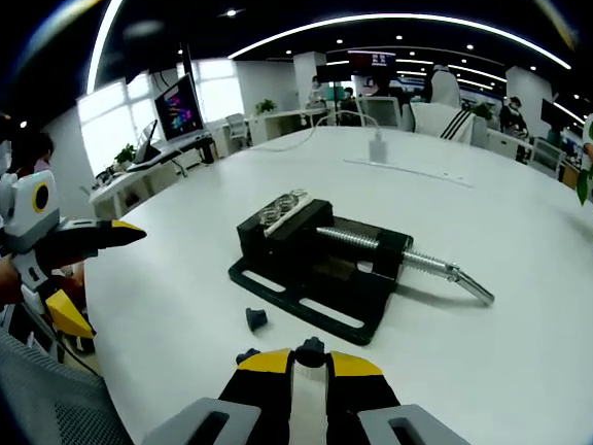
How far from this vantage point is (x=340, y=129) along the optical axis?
3.179 feet

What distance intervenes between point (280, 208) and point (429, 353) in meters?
0.180

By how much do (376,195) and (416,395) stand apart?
0.283 metres

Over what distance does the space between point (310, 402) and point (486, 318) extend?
0.515 ft

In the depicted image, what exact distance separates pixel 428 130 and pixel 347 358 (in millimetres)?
1109

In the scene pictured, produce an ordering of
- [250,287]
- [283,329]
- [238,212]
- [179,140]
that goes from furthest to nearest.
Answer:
[179,140] > [238,212] > [250,287] > [283,329]

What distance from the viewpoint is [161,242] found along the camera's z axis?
0.301m

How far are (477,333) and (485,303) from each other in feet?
0.119

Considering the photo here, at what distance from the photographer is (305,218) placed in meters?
0.199

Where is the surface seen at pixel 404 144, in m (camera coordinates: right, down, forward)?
(0.346, -0.264, 0.624)

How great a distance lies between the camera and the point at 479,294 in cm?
12.9

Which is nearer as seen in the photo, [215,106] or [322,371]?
[322,371]

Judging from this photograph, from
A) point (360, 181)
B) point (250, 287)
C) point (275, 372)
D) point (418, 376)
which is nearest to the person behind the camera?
point (275, 372)

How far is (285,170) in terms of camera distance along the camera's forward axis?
0.484 m

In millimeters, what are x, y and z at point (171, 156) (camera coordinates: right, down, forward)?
(-424, -236, 635)

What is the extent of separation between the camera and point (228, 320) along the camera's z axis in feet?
0.545

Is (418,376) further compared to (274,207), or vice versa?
(274,207)

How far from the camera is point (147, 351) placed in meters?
0.139

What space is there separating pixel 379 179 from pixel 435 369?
33.5cm

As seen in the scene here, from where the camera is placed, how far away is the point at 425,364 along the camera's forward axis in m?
0.106

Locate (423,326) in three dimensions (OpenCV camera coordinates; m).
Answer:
(0.097, 0.077, 0.132)

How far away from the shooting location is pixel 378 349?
0.412 feet

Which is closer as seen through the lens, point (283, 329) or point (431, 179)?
point (283, 329)
